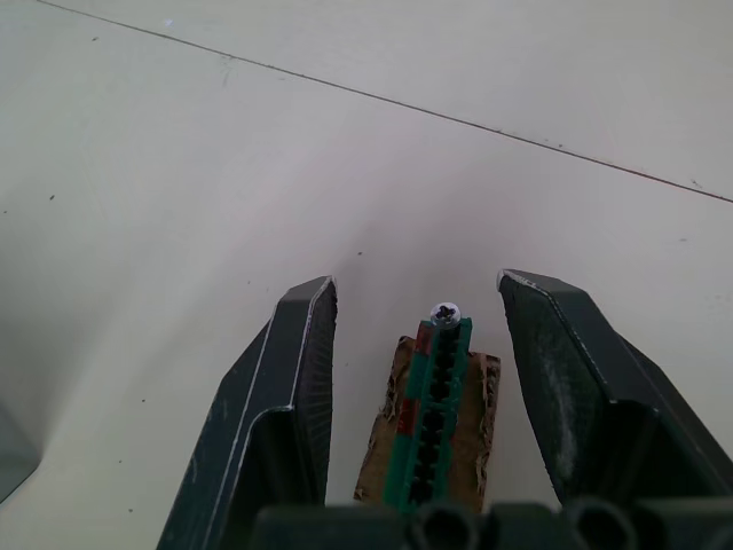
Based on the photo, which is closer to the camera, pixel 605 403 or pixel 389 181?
pixel 605 403

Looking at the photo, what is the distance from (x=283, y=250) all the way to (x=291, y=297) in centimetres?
4.2

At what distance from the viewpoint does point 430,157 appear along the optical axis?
0.14 m

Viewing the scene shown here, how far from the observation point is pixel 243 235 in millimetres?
133

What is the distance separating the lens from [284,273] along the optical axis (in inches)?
4.90

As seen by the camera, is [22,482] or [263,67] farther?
[263,67]

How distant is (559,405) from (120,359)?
10.7 centimetres

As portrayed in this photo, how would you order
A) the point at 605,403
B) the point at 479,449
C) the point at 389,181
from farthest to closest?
the point at 389,181
the point at 479,449
the point at 605,403

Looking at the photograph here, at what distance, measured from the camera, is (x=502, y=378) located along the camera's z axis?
0.10 m

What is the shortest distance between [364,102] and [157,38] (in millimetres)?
110

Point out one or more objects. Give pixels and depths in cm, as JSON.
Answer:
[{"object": "brown card", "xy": [475, 422], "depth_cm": 9.1}]

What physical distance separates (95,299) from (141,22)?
149mm

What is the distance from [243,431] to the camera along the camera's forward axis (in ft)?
0.19

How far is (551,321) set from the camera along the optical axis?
7.6cm

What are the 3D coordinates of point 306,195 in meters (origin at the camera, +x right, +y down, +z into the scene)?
(-0.018, -0.024, 0.139)

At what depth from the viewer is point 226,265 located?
12.9 cm

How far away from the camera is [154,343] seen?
0.12m

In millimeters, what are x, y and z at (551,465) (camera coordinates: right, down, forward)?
(33, 34, 78)
